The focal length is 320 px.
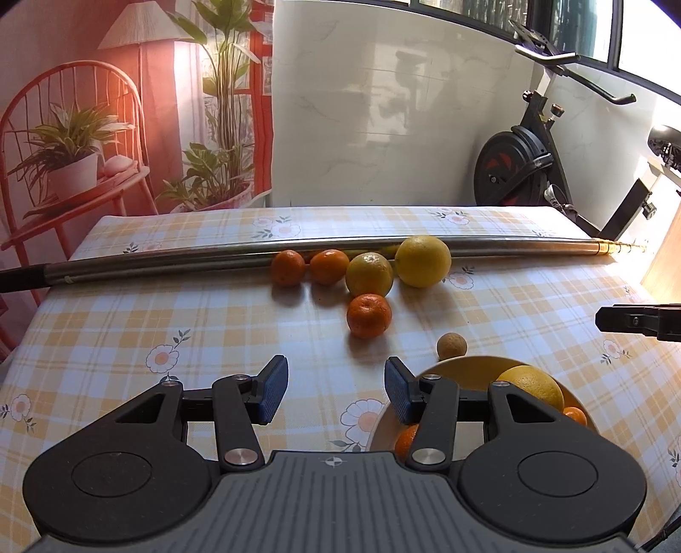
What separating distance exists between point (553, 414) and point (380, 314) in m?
0.201

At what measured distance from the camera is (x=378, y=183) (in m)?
1.494

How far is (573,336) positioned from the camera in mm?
288

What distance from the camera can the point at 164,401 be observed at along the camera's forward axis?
0.080 metres

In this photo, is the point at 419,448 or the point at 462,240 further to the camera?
the point at 462,240

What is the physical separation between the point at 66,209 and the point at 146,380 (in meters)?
0.660

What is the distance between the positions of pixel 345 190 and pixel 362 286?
4.196 feet

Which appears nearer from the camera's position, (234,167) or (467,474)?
(467,474)

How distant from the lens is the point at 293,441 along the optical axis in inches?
7.97

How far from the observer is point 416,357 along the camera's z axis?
266 millimetres

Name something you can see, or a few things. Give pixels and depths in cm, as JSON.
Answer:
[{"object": "metal pole", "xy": [170, 266], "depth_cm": 31.6}, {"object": "big lemon", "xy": [422, 260], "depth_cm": 30.8}, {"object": "yellow-green citrus", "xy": [368, 275], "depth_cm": 29.4}, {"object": "yellow bowl", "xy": [468, 374], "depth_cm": 23.0}, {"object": "lone mandarin", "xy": [368, 316], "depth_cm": 26.2}, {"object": "small tan fruit", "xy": [451, 346], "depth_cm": 25.0}]

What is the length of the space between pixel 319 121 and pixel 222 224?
1.034 m

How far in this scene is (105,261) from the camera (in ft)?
0.982

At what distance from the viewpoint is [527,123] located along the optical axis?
3.293 ft

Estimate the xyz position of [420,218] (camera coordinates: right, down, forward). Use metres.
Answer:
(0.130, -0.105, 0.465)

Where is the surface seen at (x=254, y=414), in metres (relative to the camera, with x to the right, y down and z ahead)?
(-0.025, 0.039, 0.091)

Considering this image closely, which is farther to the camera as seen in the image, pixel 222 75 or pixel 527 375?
pixel 222 75

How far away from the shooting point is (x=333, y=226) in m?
0.426
